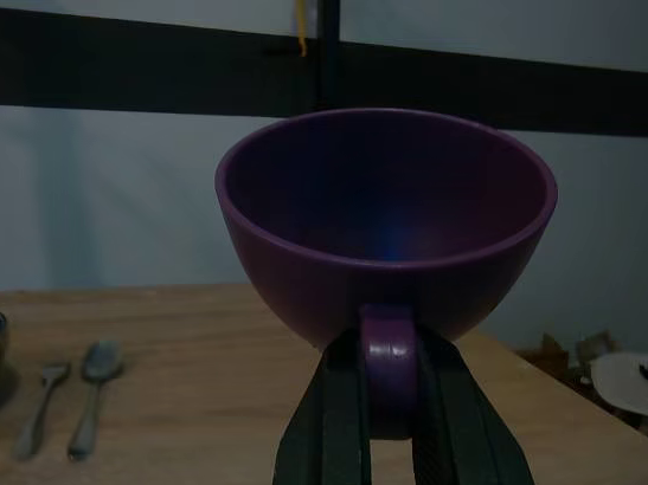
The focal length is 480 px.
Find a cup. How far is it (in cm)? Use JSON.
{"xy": [383, 221], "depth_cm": 18.3}
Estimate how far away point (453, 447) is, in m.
0.07
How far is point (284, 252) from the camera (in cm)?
10.3
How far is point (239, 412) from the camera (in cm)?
44.2
